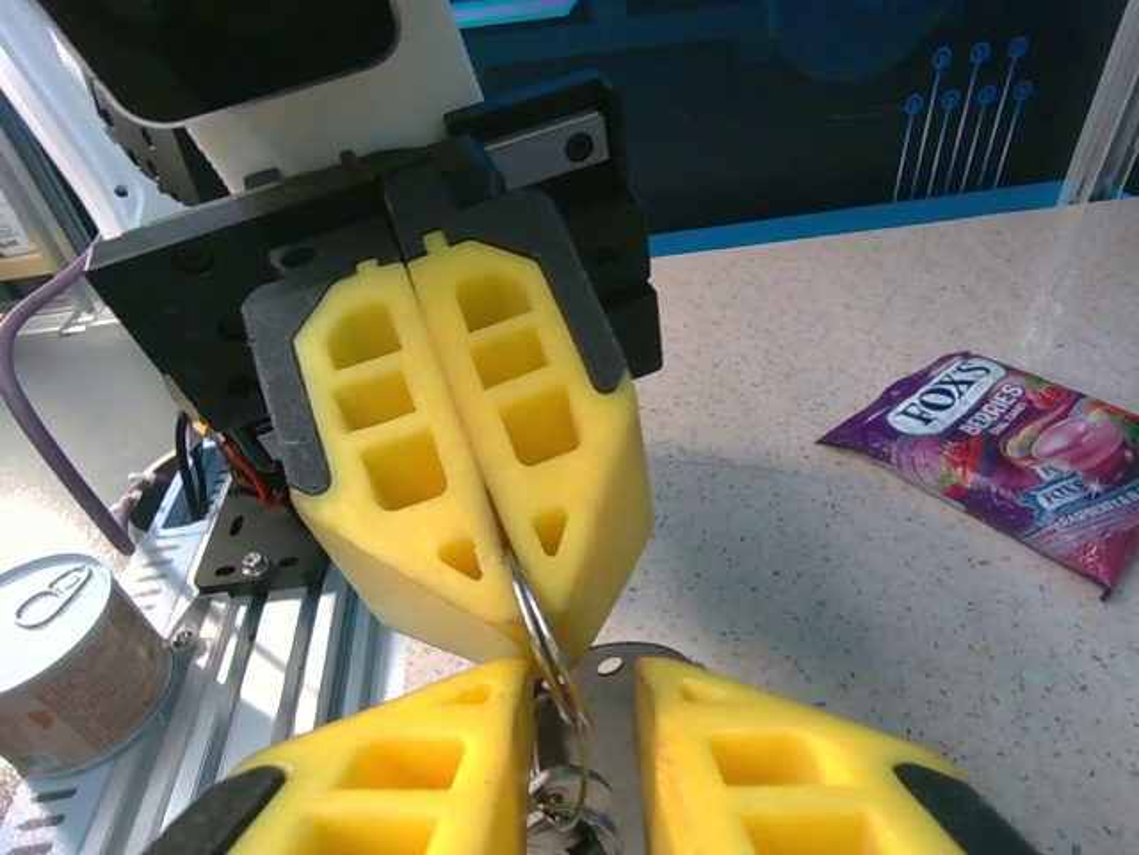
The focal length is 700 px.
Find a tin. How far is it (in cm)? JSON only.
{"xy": [70, 651], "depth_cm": 27.7}
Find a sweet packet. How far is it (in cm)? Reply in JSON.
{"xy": [995, 456], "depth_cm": 37.4}
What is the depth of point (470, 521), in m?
0.09
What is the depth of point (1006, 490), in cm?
35.8
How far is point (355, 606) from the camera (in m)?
0.37
